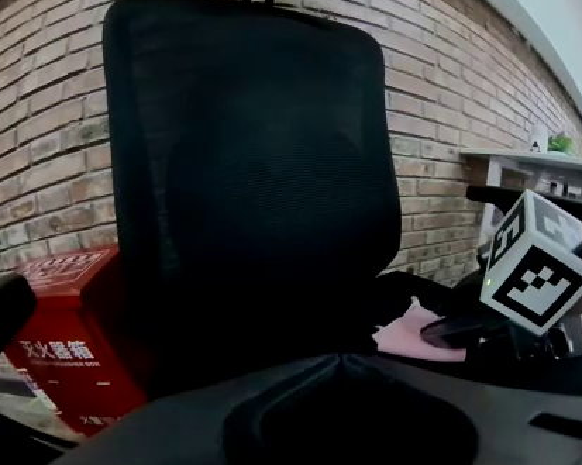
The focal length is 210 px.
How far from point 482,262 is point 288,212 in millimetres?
254

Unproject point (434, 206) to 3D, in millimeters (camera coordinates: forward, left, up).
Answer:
(610, -476, 97)

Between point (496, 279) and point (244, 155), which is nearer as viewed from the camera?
point (496, 279)

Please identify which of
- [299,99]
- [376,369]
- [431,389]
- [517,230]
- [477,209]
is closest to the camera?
[431,389]

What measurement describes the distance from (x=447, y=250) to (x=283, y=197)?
0.715m

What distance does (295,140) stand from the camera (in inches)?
12.54

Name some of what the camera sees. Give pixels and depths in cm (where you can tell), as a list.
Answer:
- cloth [407,333]: 22.9 cm
- brick wall [16,150]

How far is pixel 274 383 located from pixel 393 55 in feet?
2.411

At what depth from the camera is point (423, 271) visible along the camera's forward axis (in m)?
0.672

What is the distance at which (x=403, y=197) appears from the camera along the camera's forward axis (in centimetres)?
57.7

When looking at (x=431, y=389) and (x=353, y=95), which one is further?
(x=353, y=95)

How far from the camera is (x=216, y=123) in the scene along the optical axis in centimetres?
28.4

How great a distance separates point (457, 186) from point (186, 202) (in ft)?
2.643

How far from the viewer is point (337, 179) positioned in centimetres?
33.7

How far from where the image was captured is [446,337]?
0.178 meters

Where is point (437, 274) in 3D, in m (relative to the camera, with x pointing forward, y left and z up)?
(0.695, -0.568, -0.159)

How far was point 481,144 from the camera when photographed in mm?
590

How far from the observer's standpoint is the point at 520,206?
0.113 metres
